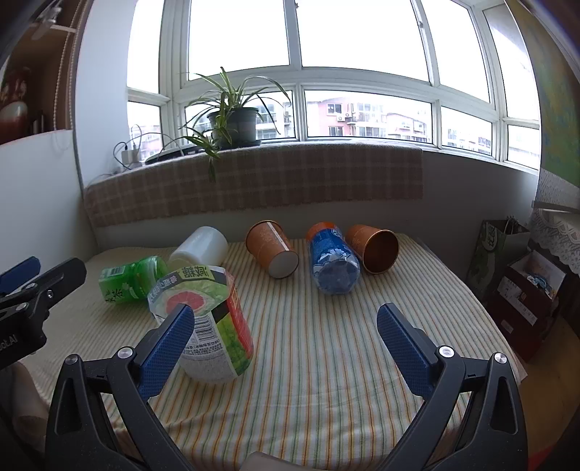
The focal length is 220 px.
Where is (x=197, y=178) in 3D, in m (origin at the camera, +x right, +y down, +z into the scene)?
(-0.201, -0.143, 0.465)

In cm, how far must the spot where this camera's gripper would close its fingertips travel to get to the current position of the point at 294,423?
12.2

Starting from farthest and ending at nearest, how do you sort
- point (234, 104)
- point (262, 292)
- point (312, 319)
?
1. point (234, 104)
2. point (262, 292)
3. point (312, 319)

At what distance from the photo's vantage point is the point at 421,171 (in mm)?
447

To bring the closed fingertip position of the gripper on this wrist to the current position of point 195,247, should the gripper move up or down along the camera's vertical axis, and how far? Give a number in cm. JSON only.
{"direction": "up", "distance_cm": 2.7}

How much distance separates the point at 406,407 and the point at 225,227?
49.1cm

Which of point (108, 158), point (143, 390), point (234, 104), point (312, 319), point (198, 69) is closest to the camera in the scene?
point (143, 390)

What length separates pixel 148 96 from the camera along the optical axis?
750 mm

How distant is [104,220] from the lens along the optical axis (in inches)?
19.57

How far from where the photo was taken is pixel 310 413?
6.01 inches

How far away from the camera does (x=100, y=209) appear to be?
482 millimetres

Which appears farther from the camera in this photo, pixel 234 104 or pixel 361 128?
pixel 361 128

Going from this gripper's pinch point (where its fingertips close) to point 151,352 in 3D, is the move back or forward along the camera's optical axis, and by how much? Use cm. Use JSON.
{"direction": "back", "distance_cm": 6.4}

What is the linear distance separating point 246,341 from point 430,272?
31.4cm

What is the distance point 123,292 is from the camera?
0.893 ft

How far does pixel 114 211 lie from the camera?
0.488 m

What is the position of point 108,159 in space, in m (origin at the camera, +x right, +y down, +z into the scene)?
(-0.620, -0.287, 0.562)

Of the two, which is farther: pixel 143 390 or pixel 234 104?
pixel 234 104

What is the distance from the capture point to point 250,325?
0.262 metres

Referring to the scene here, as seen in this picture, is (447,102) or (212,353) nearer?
(212,353)

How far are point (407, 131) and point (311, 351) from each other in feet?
4.661

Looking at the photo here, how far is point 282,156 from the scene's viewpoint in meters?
0.448

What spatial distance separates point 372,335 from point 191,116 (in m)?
1.361

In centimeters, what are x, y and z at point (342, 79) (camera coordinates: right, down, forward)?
(31.5, -89.5, 97.2)

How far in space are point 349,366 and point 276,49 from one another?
139.8 centimetres

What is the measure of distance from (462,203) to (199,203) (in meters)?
0.711

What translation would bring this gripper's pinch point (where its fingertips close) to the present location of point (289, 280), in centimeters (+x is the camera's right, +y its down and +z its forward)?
(0.5, 2.5, 21.7)
